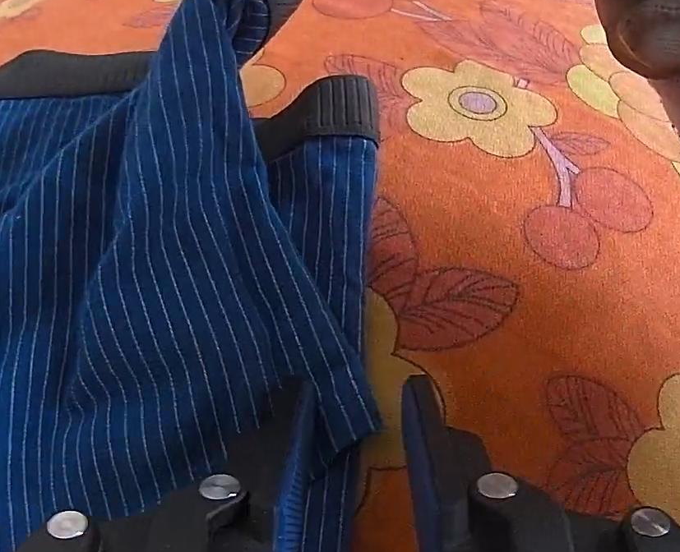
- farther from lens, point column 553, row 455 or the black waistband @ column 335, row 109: the black waistband @ column 335, row 109
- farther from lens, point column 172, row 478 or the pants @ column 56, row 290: the pants @ column 56, row 290
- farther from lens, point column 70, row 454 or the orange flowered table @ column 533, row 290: the orange flowered table @ column 533, row 290
